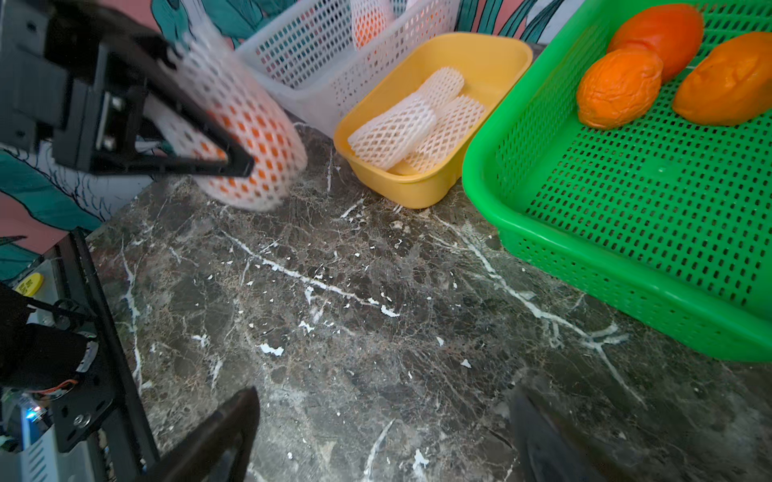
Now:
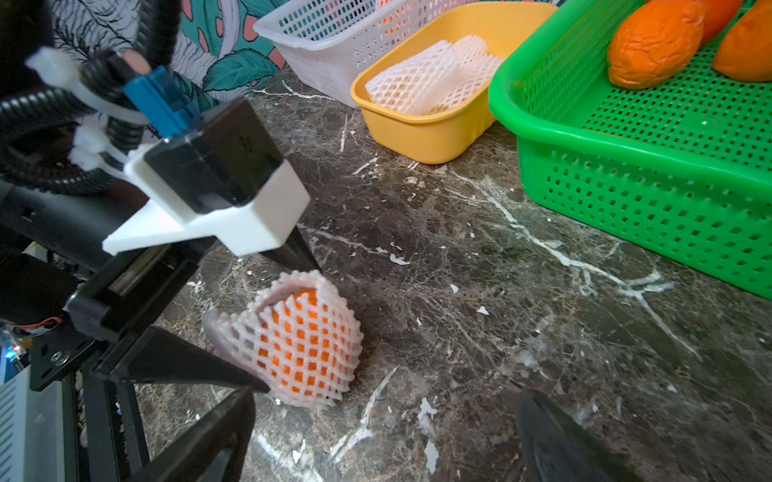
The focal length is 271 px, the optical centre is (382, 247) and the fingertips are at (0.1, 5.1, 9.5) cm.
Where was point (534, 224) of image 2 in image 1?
[510, 274]
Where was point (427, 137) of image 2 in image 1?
[410, 190]
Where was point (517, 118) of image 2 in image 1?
[488, 207]
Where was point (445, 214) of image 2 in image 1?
[430, 262]
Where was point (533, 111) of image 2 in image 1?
[506, 170]
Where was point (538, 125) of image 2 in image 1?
[504, 219]
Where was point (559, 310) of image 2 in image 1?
[531, 362]
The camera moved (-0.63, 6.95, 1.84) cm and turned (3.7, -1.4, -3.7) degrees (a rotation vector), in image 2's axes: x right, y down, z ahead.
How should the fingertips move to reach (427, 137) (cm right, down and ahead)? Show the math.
In image 1: (410, 190)
Lens distortion: small
With the camera's turn undone = (410, 190) rotated by (-3.7, 1.4, 3.7) degrees = (419, 210)
Shift in y = 210 - 137 = 73 px
Pixels from centre = 210 - 247 = -37 px
Depth = (focal length * move down - pixels from centre * move ahead) / shift = (271 * 6.95 - (-37) * 1.84) / 73 = (1883.45 - (-68.08)) / 73 = 1951.53 / 73 = 26.7 cm
Right of the camera ≈ 4.5 cm
Down from the camera ≈ -10.2 cm
From the fingertips = (right, down, depth) - fingertips = (4.5, -10.2, 26.7) - (0.1, 5.1, 9.5) = (4.4, -15.3, 17.2) cm
Between the fingers? no
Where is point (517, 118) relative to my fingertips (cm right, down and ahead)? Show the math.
In image 1: (488, 207)
Lens distortion: small
With the camera's turn undone = (488, 207) rotated by (-3.7, 1.4, 3.7) degrees = (497, 232)
Shift in y = 232 - 118 = 114 px
Pixels from centre = 232 - 247 = -15 px
Depth = (focal length * move down - pixels from centre * move ahead) / shift = (271 * 6.95 - (-15) * 1.84) / 114 = (1883.45 - (-27.6)) / 114 = 1911.05 / 114 = 16.8 cm
Right of the camera ≈ 8.4 cm
Down from the camera ≈ -7.5 cm
From the fingertips = (right, down, depth) - fingertips = (8.4, -7.5, 16.8) - (0.1, 5.1, 9.5) = (8.3, -12.6, 7.3) cm
Between the fingers? no
